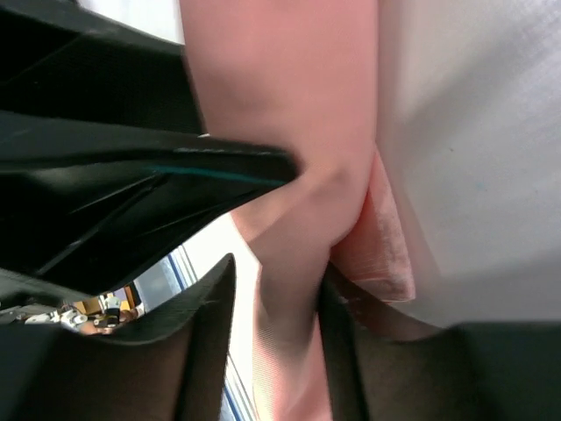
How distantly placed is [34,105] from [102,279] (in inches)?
2.45

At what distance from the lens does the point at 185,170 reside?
0.089 meters

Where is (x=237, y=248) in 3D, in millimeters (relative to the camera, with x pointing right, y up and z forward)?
(-28, -25, 233)

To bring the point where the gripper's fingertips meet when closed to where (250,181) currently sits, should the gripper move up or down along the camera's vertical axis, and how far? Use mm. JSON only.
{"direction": "up", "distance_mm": 29}

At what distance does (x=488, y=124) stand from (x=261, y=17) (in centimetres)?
6.2

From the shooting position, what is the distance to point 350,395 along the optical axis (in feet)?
0.262

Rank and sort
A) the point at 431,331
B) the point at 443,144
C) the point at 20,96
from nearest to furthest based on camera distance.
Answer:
the point at 431,331 → the point at 443,144 → the point at 20,96

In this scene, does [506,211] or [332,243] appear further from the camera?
[332,243]

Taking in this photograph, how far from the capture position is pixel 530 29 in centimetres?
6.7

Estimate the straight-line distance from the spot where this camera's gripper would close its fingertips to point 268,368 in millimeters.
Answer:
45

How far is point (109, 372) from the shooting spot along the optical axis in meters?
0.045

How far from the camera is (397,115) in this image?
9.8cm

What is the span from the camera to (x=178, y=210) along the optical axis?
10.4cm

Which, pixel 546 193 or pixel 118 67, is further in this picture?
pixel 118 67

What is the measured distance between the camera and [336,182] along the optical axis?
10.4 centimetres

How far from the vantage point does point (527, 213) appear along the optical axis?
0.078 m

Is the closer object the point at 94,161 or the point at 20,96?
the point at 94,161

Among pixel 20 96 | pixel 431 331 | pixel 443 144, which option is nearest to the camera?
pixel 431 331

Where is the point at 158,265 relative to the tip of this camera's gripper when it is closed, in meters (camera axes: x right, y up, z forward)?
(-0.167, -0.055, 0.329)

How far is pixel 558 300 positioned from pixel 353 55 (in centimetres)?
7.7

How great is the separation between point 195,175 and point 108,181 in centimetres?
2.2

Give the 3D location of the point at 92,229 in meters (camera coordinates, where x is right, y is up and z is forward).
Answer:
(-0.052, -0.005, 0.095)

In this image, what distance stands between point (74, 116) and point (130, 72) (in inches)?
1.14

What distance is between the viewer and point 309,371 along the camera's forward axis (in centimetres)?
14.0

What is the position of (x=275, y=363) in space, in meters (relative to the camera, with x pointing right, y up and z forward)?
(-0.001, -0.061, 0.138)

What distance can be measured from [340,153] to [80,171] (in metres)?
0.069

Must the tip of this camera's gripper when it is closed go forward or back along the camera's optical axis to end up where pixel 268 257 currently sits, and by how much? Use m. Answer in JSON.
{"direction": "back", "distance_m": 0.031}
